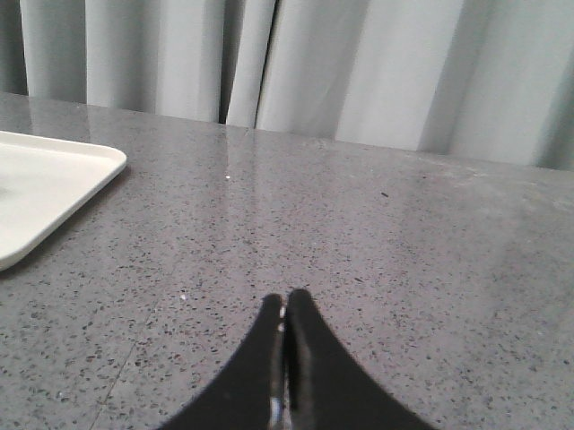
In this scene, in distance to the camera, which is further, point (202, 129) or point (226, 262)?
point (202, 129)

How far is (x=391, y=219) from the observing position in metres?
0.403

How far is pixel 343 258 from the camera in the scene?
1.074 ft

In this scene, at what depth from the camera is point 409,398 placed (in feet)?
0.704

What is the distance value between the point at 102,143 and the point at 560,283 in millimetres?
452

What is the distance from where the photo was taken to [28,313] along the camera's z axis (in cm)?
23.3

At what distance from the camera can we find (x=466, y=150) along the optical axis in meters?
0.665

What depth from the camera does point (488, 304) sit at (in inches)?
11.68

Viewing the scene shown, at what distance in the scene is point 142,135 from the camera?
0.530 m

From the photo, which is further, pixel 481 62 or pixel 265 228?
pixel 481 62

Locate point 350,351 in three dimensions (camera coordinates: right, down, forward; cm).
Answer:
(3.5, 7.9, 23.8)

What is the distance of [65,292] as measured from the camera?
0.827 feet

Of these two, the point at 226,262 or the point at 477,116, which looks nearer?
the point at 226,262

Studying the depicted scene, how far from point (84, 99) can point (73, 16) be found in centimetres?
11.6

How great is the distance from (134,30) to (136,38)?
0.037 ft

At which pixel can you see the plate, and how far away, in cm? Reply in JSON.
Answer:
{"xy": [40, 192], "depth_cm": 35.7}

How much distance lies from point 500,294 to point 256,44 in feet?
1.403

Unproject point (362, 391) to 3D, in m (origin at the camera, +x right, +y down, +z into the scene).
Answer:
(0.012, 0.029, 0.070)
